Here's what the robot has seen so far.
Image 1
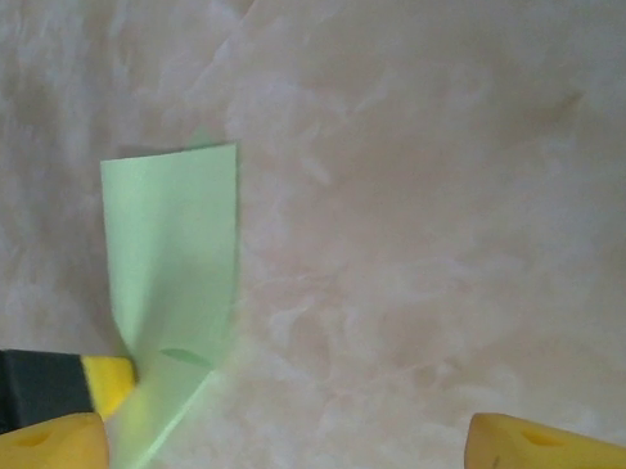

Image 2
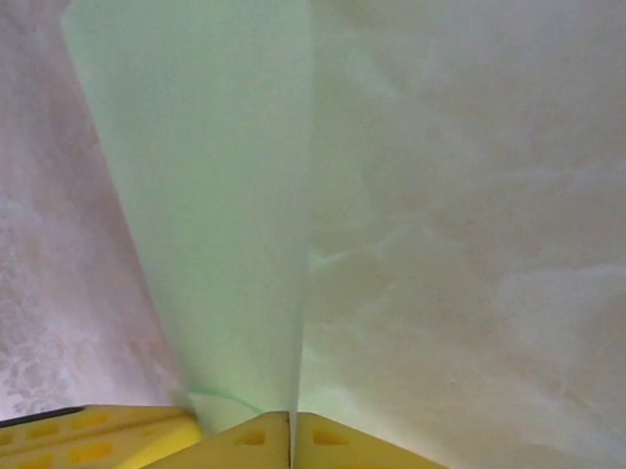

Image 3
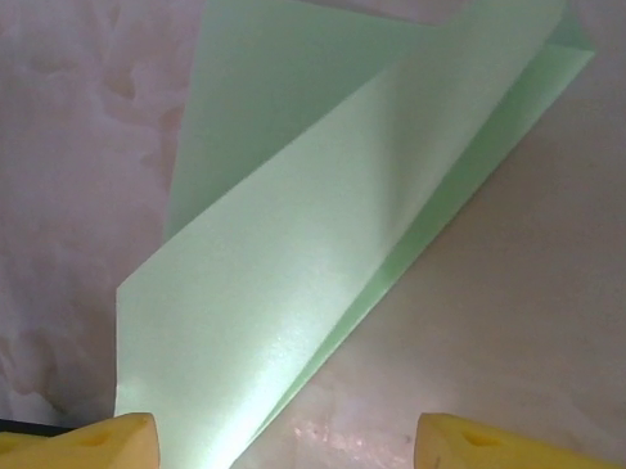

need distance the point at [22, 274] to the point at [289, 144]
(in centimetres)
12.1

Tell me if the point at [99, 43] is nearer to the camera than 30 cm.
Yes.

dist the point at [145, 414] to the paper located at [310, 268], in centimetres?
4.5

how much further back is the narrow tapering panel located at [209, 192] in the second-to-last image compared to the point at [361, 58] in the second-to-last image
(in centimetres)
3.6

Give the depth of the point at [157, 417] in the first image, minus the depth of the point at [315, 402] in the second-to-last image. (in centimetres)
14.6

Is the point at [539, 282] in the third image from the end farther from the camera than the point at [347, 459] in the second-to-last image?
Yes.

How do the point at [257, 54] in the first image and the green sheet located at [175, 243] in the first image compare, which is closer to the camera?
point at [257, 54] in the first image

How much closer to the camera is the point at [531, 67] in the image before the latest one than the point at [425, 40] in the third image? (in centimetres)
3.1

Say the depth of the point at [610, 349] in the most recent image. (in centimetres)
8.5

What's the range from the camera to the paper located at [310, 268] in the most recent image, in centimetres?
11.1

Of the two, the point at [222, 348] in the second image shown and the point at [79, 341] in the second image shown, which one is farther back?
point at [79, 341] in the second image shown

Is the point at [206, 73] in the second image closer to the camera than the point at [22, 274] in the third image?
Yes.

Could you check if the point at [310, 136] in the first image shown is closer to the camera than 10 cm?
No.

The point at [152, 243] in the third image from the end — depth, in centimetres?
26.5

